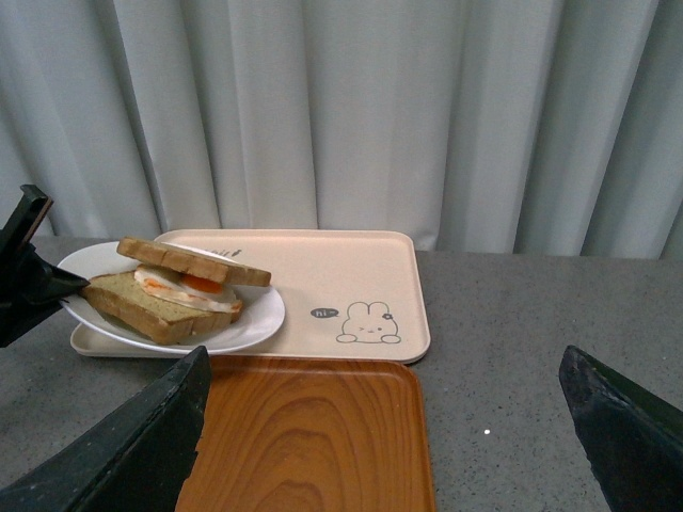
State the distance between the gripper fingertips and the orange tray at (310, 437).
281 mm.

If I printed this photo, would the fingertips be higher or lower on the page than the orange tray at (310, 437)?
Higher.

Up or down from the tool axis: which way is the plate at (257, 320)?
Down.

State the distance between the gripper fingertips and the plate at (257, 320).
386 mm.

